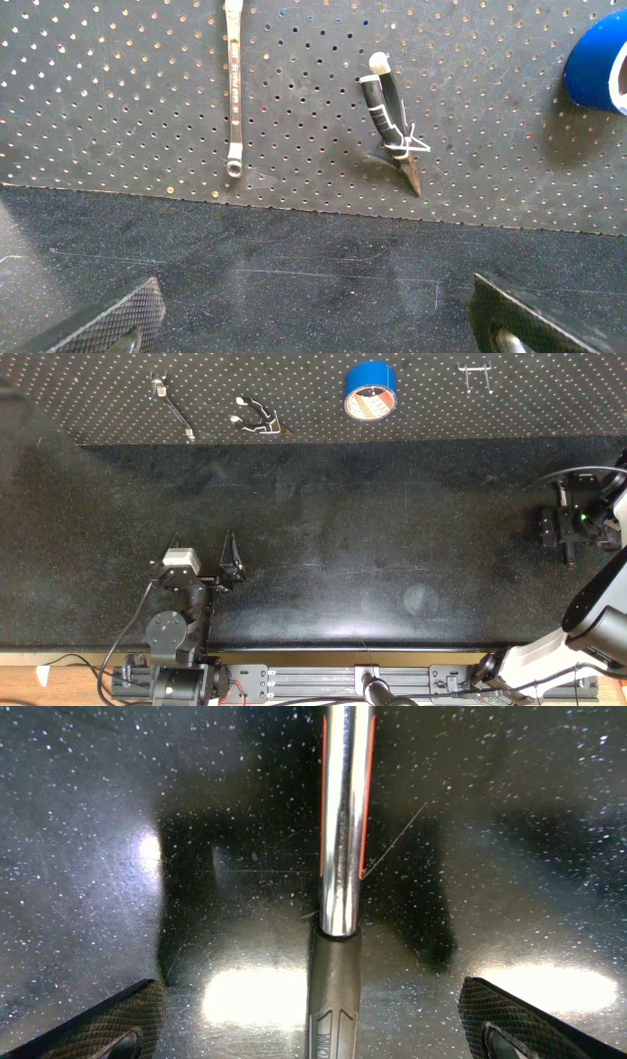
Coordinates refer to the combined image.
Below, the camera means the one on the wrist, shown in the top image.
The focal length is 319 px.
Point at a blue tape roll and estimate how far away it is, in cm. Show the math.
Position in the image: (598, 63)
Opposite edges: (594, 25), (594, 108)
Size in pixels = 108 − 25 = 83 px
Real size ≈ 7.6 cm
Depth = focal length × real size ÷ size in pixels = 319 × 7.6 ÷ 83 = 29.2 cm
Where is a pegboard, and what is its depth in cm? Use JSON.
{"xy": [116, 116], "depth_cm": 33.0}
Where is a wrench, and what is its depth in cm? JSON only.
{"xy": [233, 88], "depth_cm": 30.9}
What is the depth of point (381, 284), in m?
0.29
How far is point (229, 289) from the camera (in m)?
0.27
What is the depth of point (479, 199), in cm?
37.3
